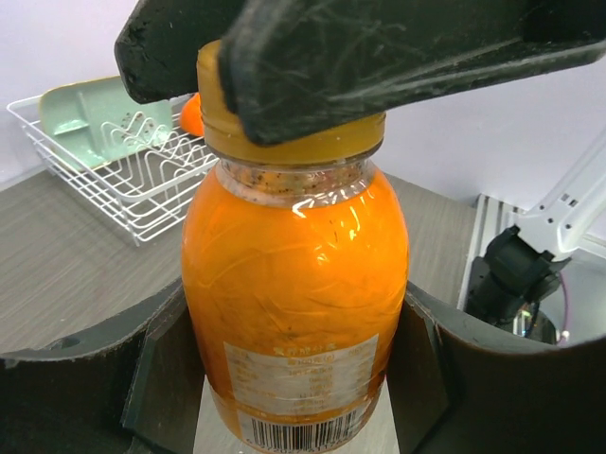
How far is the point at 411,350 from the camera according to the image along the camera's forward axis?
0.319 ft

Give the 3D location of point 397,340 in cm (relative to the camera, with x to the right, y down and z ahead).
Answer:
(2.8, 3.3, 11.0)

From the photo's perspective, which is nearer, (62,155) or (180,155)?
(62,155)

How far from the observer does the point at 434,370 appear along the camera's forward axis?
8.1 cm

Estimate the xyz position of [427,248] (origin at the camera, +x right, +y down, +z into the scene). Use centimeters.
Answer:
(21.3, 3.3, 64.0)

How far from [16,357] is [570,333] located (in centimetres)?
67.7

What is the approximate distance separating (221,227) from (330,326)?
0.03m

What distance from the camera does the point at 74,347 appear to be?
72 mm

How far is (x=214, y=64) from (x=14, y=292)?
1.729ft

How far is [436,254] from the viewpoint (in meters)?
0.63

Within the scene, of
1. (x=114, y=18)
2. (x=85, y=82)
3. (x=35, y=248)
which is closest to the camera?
(x=35, y=248)

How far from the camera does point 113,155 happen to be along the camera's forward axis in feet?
2.10

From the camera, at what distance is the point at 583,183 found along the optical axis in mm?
392

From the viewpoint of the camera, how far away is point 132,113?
0.65 metres

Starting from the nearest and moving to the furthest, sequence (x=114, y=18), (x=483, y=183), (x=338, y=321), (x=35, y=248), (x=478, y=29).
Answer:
(x=478, y=29) → (x=338, y=321) → (x=35, y=248) → (x=114, y=18) → (x=483, y=183)

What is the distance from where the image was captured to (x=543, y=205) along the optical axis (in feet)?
1.41

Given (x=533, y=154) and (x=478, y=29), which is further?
(x=533, y=154)

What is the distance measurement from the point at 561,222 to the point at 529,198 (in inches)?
14.93

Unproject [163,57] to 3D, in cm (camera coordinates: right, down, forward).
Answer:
(-3.1, -3.8, 8.1)

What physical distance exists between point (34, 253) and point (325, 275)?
0.56m

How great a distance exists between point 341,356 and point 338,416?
2.7 centimetres

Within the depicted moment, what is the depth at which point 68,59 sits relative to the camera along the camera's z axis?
63.1cm

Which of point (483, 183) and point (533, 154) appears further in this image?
point (483, 183)
